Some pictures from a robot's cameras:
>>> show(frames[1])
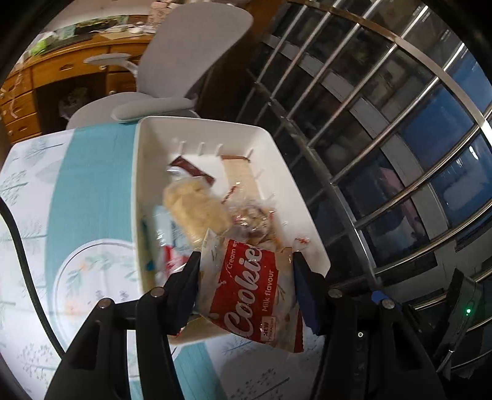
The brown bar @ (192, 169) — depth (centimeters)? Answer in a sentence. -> As far as I can tell, the brown bar @ (192, 169) is 32.9 centimeters from the camera.
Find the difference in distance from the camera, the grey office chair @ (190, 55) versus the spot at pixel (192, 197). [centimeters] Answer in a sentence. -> How much farther the grey office chair @ (190, 55) is than the spot at pixel (192, 197) from the camera: 24.5 centimeters.
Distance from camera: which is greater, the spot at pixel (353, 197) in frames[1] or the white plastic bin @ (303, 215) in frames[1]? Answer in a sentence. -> Comparing how far the spot at pixel (353, 197) in frames[1] and the white plastic bin @ (303, 215) in frames[1] are from the camera, the farther is the spot at pixel (353, 197) in frames[1].
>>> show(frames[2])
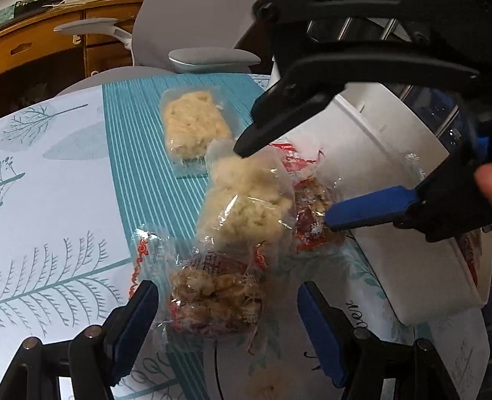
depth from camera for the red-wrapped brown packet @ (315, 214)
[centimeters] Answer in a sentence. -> The camera sees the red-wrapped brown packet @ (315, 214) at a depth of 17.7 centimeters.
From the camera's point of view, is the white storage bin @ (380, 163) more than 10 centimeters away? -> yes
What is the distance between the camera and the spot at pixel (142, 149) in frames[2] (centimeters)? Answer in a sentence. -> The range from the camera to the spot at pixel (142, 149) in frames[2] is 20.0 centimeters.
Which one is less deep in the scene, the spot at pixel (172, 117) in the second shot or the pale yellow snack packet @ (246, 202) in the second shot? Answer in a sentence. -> Looking at the spot at pixel (172, 117) in the second shot and the pale yellow snack packet @ (246, 202) in the second shot, what sits nearer the lens is the pale yellow snack packet @ (246, 202) in the second shot.
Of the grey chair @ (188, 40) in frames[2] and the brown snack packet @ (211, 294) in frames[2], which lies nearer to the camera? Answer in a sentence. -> Between the brown snack packet @ (211, 294) in frames[2] and the grey chair @ (188, 40) in frames[2], the nearer to the camera turns out to be the brown snack packet.
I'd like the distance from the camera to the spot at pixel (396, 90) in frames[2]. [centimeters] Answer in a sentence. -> The distance from the camera to the spot at pixel (396, 90) in frames[2] is 44.4 centimeters.
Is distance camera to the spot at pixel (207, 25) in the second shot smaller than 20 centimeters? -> no
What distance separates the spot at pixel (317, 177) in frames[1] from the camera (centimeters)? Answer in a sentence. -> The distance from the camera to the spot at pixel (317, 177) in frames[1] comes out to 45.3 centimeters.
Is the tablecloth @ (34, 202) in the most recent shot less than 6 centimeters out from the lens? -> no
